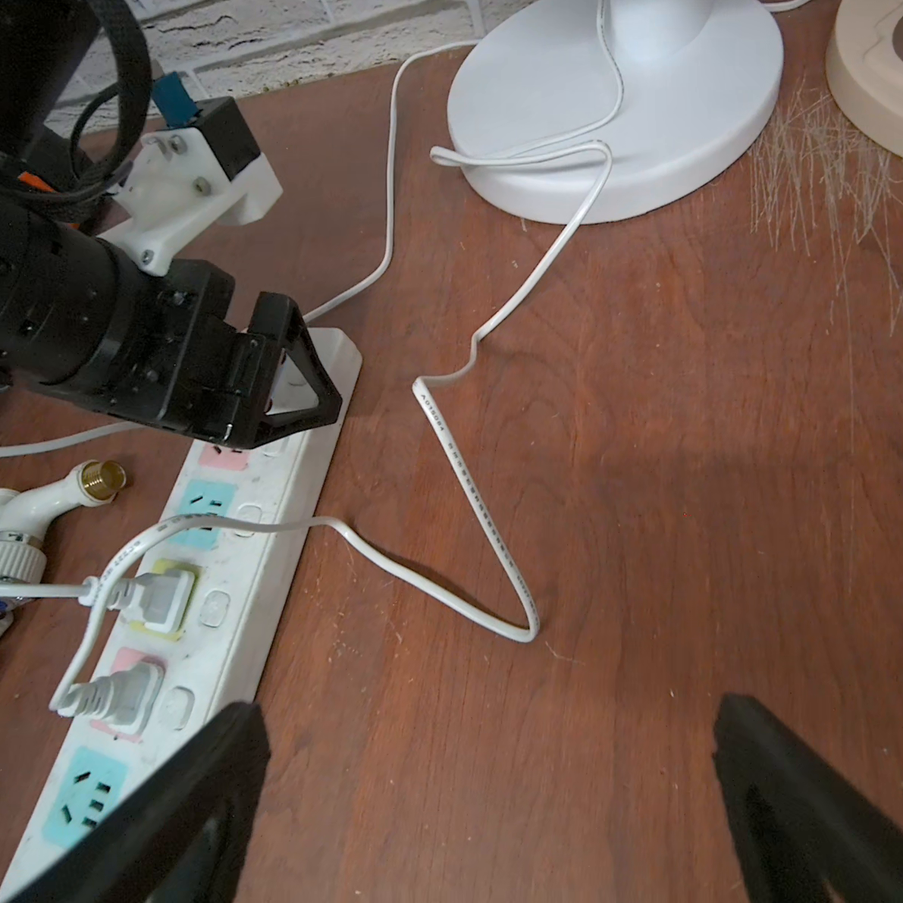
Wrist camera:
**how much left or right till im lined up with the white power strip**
12.6 centimeters to the left

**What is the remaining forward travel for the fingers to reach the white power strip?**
~16.6 centimeters

